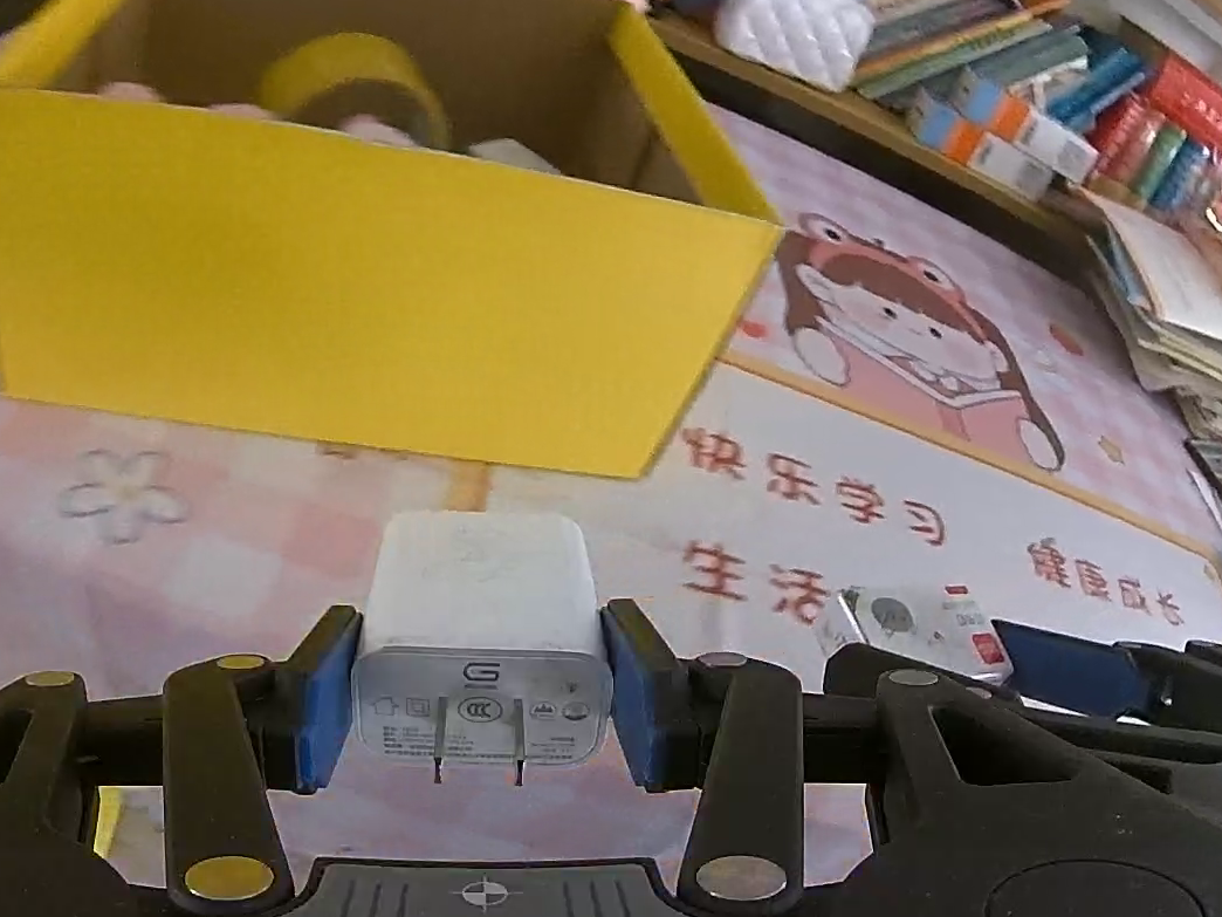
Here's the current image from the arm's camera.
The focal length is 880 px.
[request] Which is bigger in real life, the white plug-in charger or the white quilted purse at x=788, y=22?
[reply] the white quilted purse
[request] As seen in the frame, should the white plug-in charger be carried up or down to reach the white quilted purse?
[reply] up
[request] In camera depth, does carrying the yellow tape roll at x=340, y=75 to the white plug-in charger take it farther from the lens or closer to the lens?
[reply] closer
[request] Taking the yellow cardboard box at x=170, y=260 as the fixed target, in which direction, right or left, must the white quilted purse travel within the frame?
[reply] left
[request] Look at the white quilted purse: is the white plug-in charger to its left or its right in the photo?
[reply] left
[request] Is the white quilted purse farther from the camera than the yellow cardboard box at x=170, y=260? Answer farther if so, closer if not.
[reply] farther
[request] Horizontally, relative to the white quilted purse, is the yellow tape roll left or right in the picture?
[reply] left
